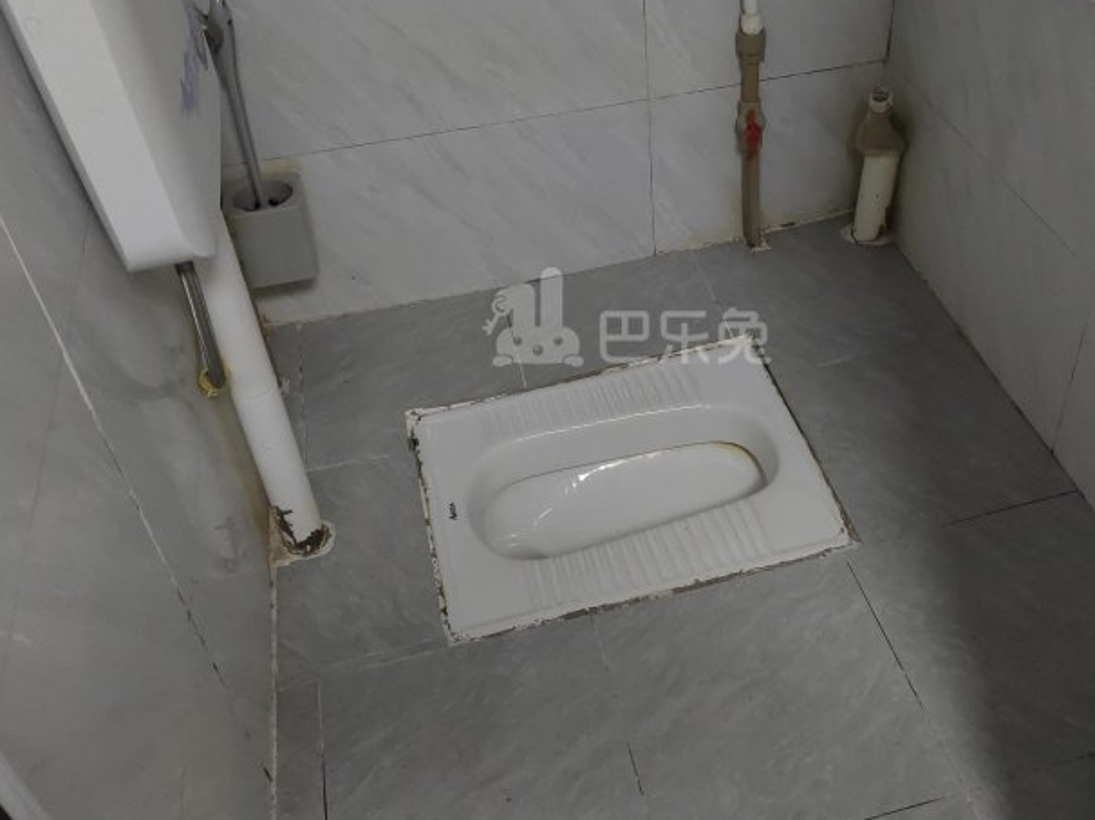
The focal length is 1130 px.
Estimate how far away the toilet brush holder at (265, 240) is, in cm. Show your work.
Edge pixels: (264, 175), (290, 289)
Real size ≈ 15.6 cm
Apparent size = √((290 - 264)² + (289 - 175)²) = 117 px
Depth = focal length · real size / apparent size = 1130 · 15.6 / 117 = 150.7 cm
